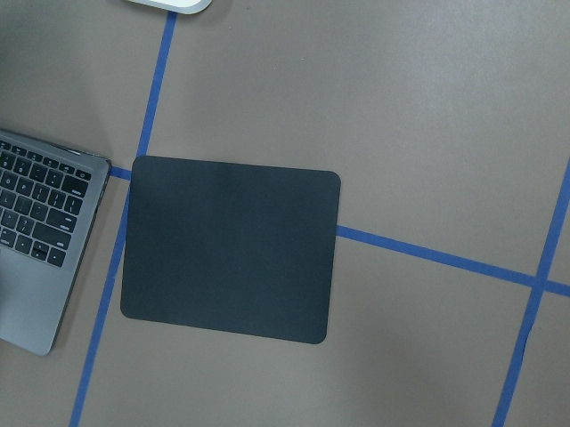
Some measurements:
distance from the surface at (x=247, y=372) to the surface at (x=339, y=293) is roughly 5 in
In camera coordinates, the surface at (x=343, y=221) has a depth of 15 in.
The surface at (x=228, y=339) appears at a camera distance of 16 in.
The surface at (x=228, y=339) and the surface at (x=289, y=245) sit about 4 in from each other.
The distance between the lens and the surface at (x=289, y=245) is 16 in.
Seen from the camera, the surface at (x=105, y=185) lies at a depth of 16 in.
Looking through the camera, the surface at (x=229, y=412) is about 16 in away.
